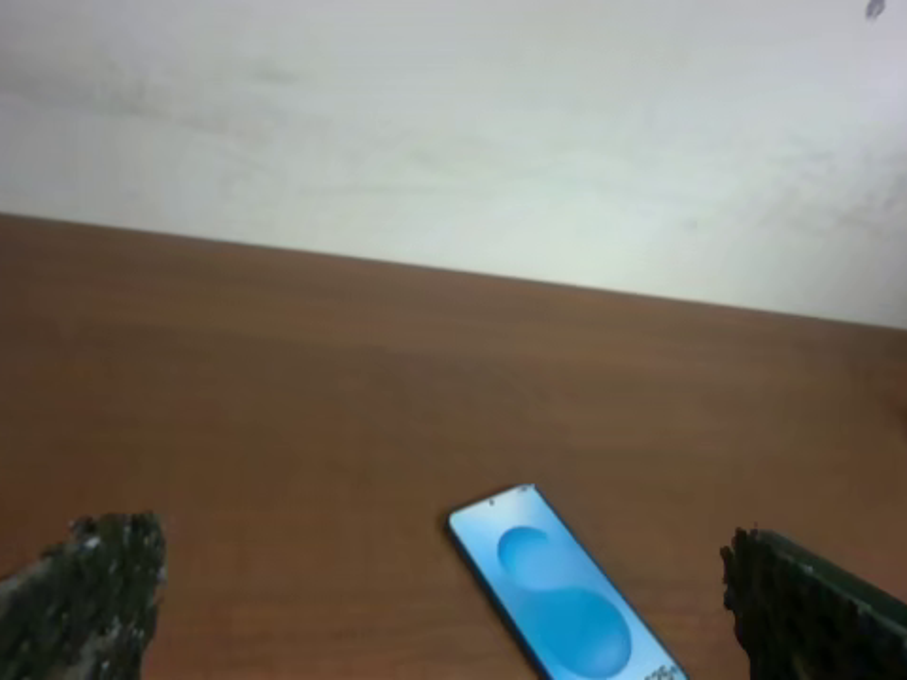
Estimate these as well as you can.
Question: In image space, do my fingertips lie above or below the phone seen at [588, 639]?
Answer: above

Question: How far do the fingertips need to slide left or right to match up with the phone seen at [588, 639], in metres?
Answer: right 0.077 m

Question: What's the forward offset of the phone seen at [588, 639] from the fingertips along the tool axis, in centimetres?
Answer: 17.2 cm

